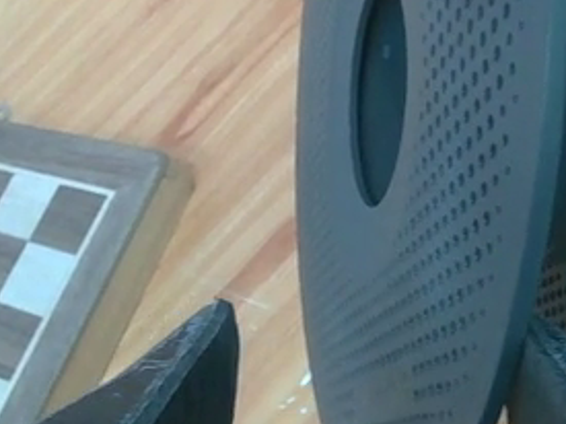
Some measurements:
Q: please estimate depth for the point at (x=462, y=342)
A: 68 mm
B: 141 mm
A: B
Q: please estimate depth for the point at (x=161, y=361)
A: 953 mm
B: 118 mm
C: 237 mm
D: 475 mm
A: B
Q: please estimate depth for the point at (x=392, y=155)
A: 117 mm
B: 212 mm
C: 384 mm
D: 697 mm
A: B
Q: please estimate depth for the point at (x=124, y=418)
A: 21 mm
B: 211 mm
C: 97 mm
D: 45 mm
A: C
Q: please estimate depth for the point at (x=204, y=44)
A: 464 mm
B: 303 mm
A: A
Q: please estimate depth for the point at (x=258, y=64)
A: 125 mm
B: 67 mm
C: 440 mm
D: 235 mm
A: C
